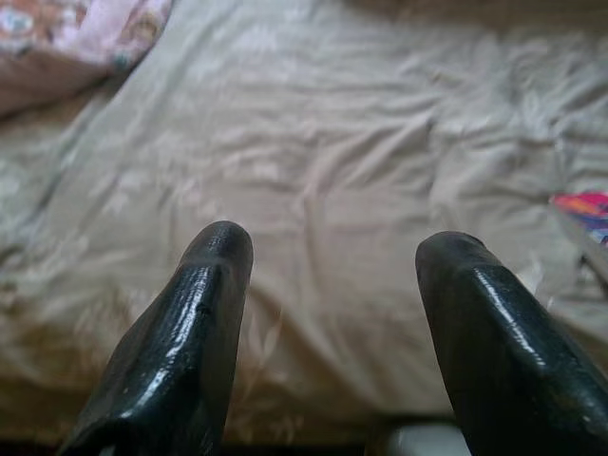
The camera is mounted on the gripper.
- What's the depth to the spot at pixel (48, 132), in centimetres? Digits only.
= 51.0
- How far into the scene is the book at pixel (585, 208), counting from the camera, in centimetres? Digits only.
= 38.0
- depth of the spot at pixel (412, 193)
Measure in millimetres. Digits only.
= 414
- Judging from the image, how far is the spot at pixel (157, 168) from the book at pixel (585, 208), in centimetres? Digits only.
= 47.0
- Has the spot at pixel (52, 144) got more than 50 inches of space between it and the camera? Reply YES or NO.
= NO.
